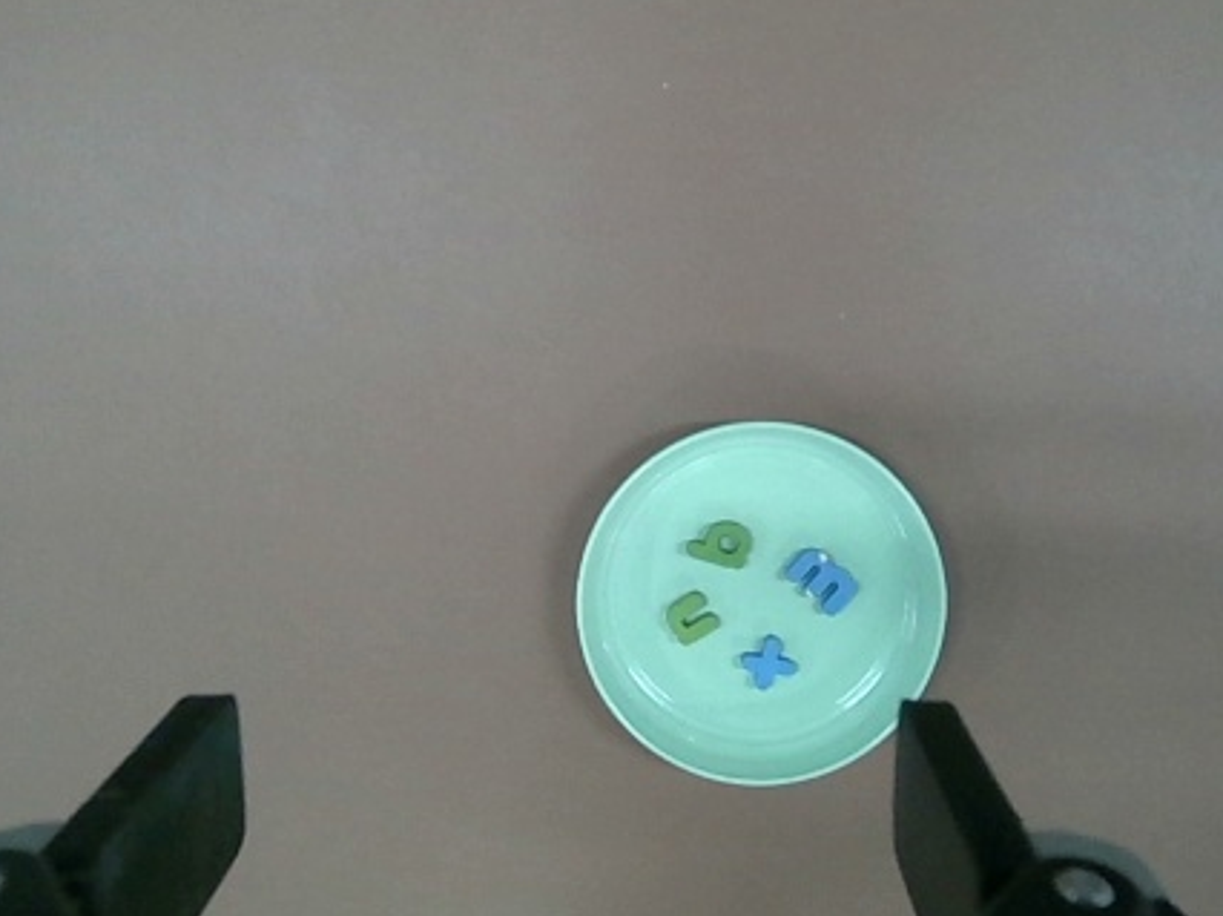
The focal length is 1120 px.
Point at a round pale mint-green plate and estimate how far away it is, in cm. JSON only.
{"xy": [796, 486], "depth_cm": 62.1}
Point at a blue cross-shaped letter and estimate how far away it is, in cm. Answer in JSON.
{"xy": [765, 661], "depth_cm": 62.0}
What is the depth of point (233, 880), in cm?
63.2
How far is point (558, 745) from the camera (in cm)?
63.1
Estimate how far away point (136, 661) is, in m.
0.63
